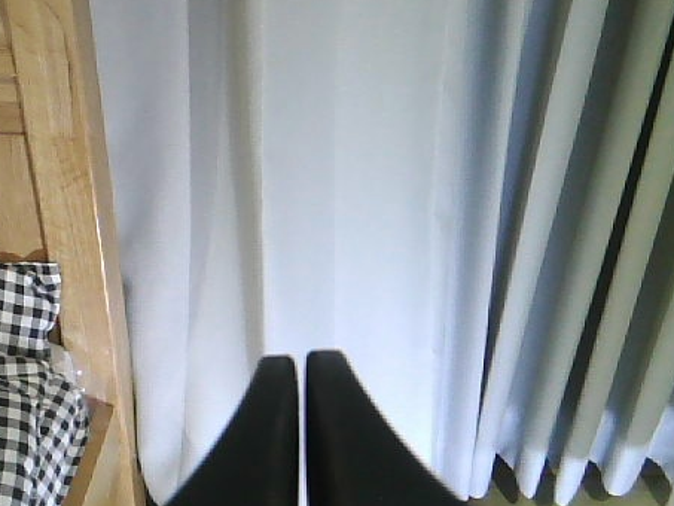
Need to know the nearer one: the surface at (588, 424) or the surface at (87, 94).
surface at (87, 94)
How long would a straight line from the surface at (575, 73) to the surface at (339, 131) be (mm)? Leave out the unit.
317
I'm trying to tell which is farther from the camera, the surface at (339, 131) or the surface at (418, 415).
surface at (418, 415)
